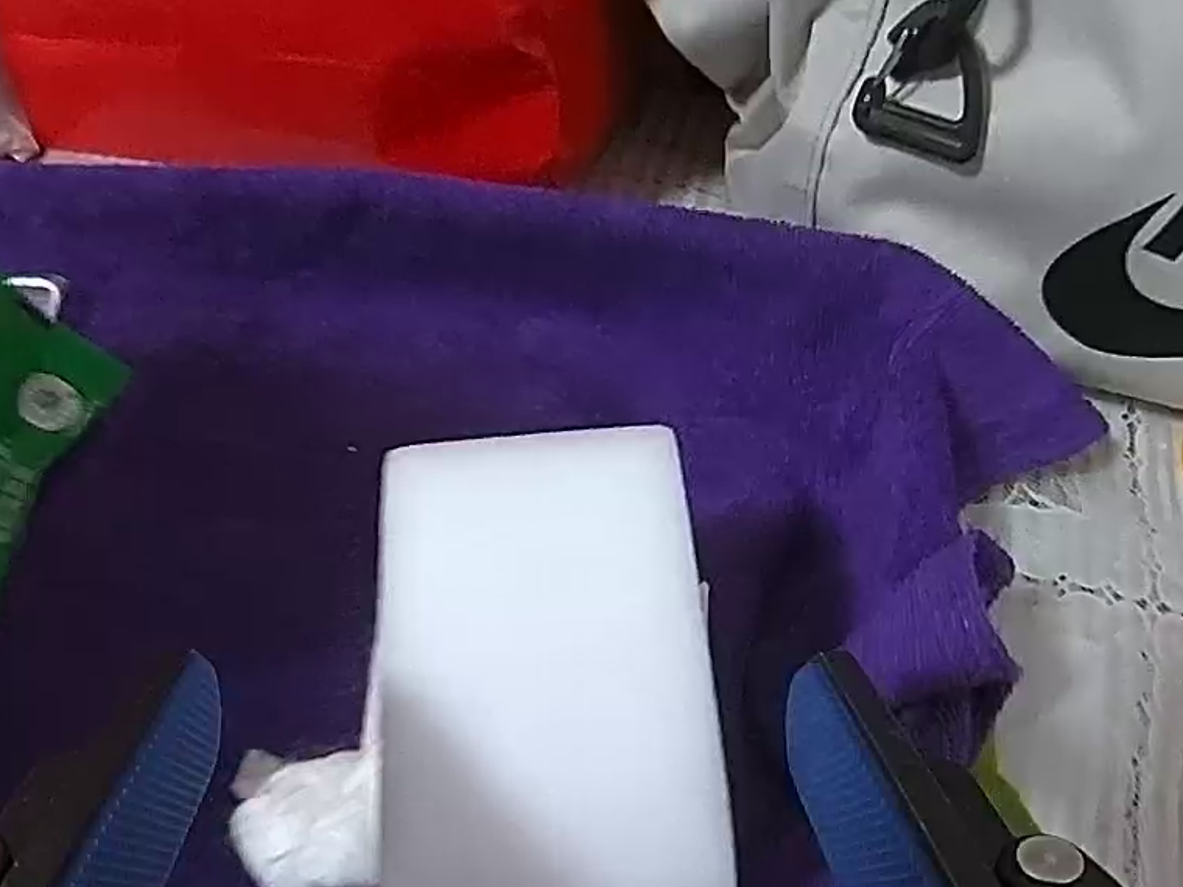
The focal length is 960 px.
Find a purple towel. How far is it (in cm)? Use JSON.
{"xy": [484, 321], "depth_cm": 25.4}
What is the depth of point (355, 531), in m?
0.219
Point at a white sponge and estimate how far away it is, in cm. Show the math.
Position in the image: (547, 679)
Opposite edges: (369, 699), (714, 673)
Span in pixels = sqrt((714 - 369)^2 + (699 - 673)^2) = 346 px
Real span: about 5.1 cm
Distance from the camera = focal length * real span / span in pixels = 960 * 5.1 / 346 = 14.2 cm
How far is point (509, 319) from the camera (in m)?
0.253
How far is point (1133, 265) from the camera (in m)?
0.199
